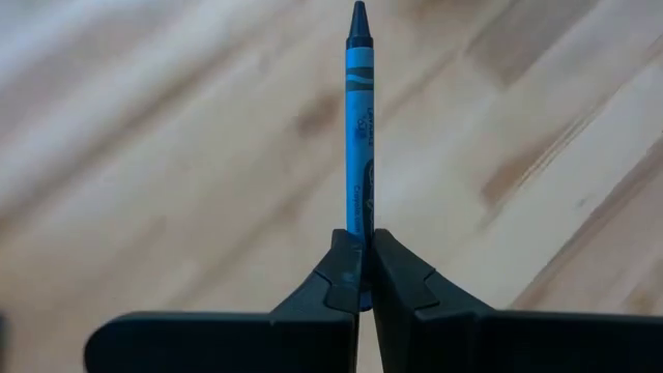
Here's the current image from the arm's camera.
Input: Could you estimate how far the spot at pixel (x=582, y=76) is from the camera (meters)?
Output: 0.218
Input: Would you say the blue crayon near (x=358, y=155) is behind the spot at pixel (x=500, y=171), depth-wise, from the camera's view?
Output: No.
Input: Find the depth of the spot at pixel (x=610, y=311). Use meters.
Output: 0.188
